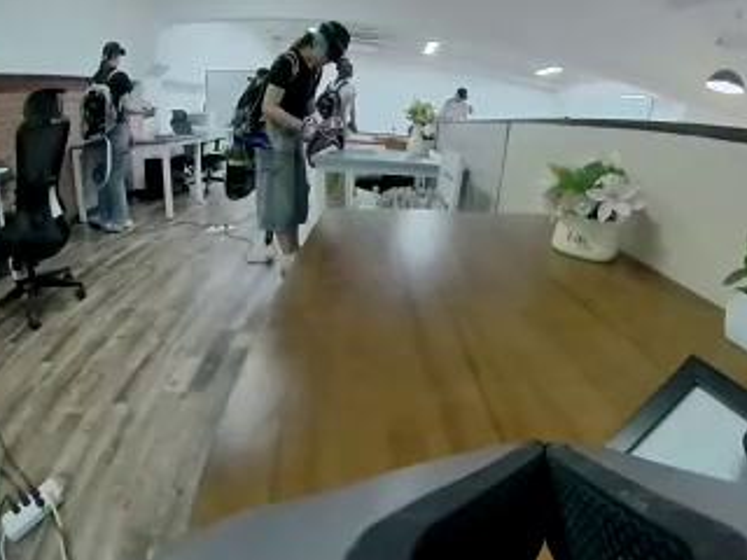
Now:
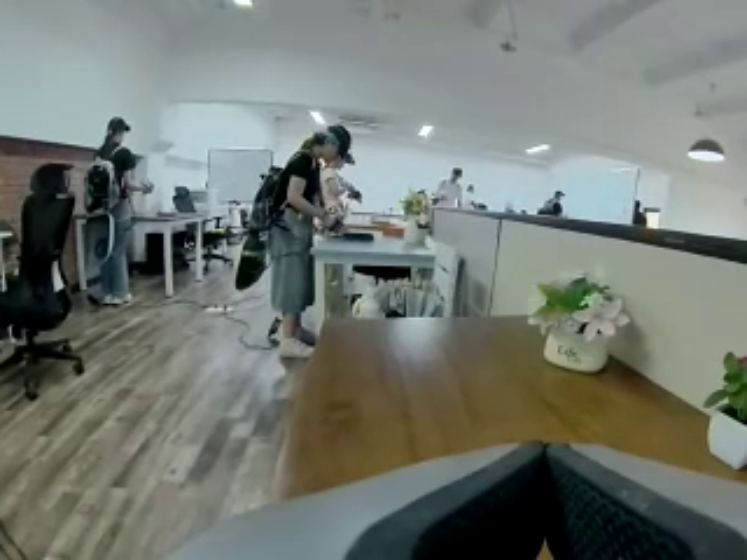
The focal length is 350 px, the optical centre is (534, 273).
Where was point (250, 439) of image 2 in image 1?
[251, 348]
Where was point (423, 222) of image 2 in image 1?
[428, 134]
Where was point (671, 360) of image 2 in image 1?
[686, 252]
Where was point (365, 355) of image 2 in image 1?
[365, 235]
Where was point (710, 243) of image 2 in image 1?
[732, 132]
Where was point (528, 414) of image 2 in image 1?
[537, 298]
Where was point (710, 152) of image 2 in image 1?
[730, 84]
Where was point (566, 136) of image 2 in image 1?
[579, 57]
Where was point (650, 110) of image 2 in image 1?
[670, 36]
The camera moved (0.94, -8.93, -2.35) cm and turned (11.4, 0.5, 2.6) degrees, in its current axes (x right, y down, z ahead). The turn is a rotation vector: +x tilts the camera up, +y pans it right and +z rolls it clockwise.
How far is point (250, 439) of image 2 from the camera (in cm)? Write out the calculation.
Match in image 1: (251, 348)
Lens distortion: too large to triangulate
Estimated depth ≈ 118.6 cm
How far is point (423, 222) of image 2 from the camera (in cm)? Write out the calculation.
Match in image 1: (428, 134)
Lens distortion: too large to triangulate
Estimated depth ≈ 219.6 cm
